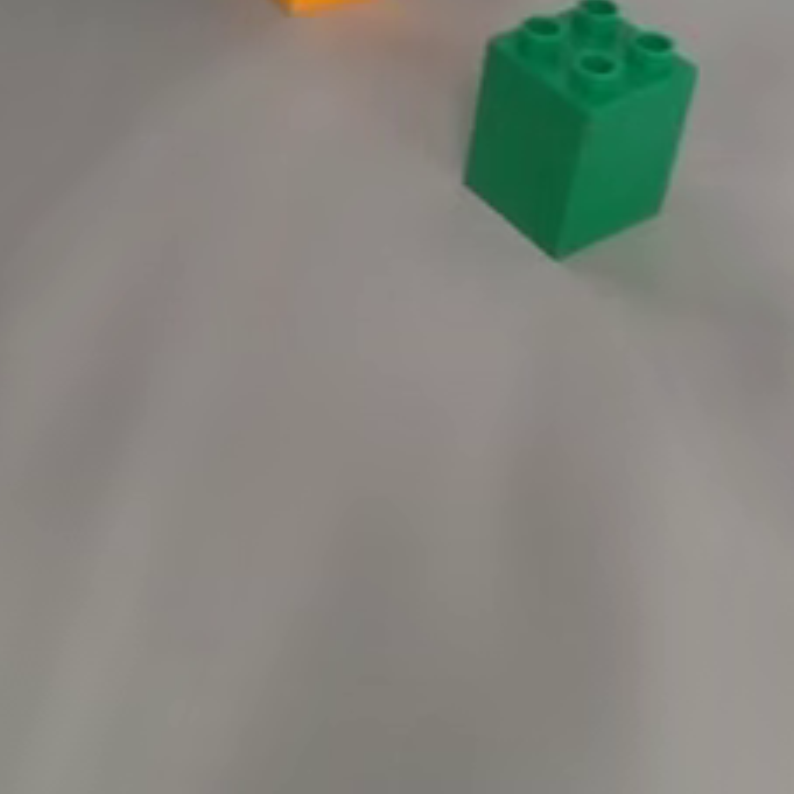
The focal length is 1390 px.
Prompt: If the image were cropped to keep only x < width / 2, would the green cube located at 585,124 be cut out?
Response: Yes.

Prompt: To drop the green cube located at 585,124 out of the shot soonest, which way should the camera pan, right or left?
Response: Left.

